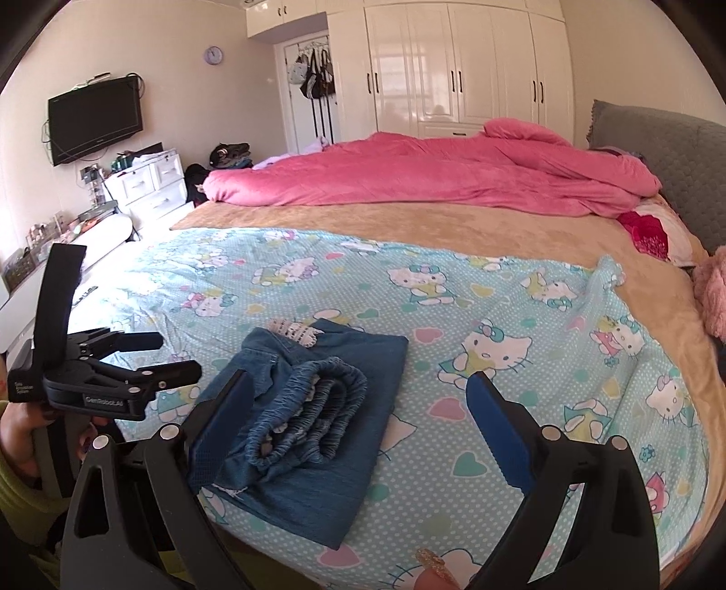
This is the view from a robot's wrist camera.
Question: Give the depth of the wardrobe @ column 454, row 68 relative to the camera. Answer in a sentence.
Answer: The image puts the wardrobe @ column 454, row 68 at a depth of 176.9 cm.

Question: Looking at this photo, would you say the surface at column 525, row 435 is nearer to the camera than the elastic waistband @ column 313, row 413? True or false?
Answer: True

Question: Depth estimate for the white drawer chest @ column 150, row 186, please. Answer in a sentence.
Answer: Looking through the camera, the white drawer chest @ column 150, row 186 is about 129.6 cm away.

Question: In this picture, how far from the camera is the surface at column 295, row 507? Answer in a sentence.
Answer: The depth of the surface at column 295, row 507 is 16.3 cm.

